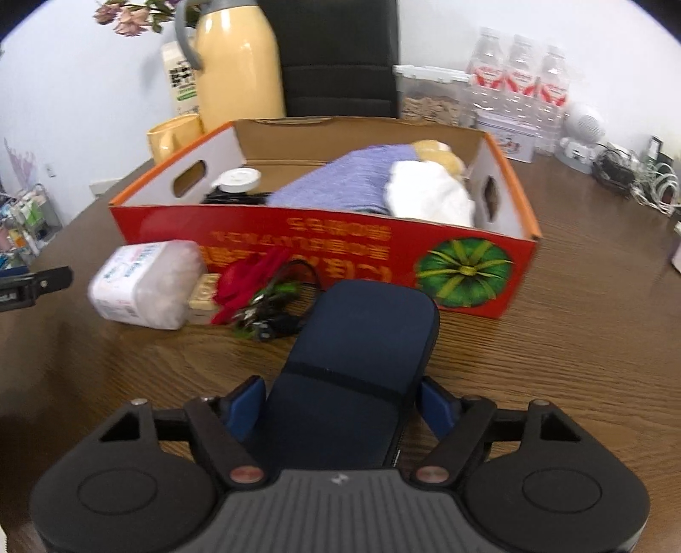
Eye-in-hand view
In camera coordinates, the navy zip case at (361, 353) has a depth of 13 cm.
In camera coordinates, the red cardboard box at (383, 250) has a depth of 18 cm.
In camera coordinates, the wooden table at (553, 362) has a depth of 18 cm.
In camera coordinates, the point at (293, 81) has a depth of 46 cm.
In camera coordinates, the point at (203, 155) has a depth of 32 cm.
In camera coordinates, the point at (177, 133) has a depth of 39 cm.
